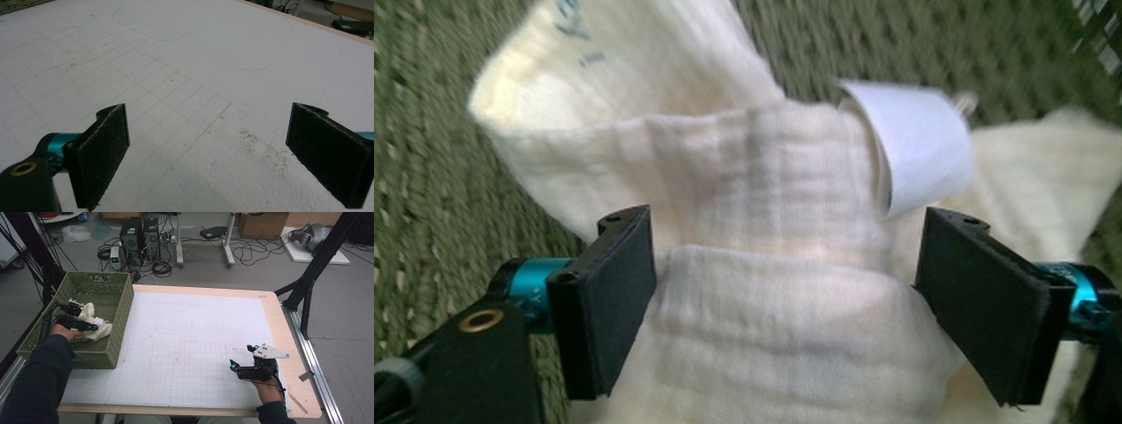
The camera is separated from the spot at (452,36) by 0.159 metres.
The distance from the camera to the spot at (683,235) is 0.153 metres.
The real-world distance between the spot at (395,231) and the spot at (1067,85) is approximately 0.281 metres.
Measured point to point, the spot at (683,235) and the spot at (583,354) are 0.085 metres apart.
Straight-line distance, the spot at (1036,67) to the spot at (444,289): 0.259 metres.
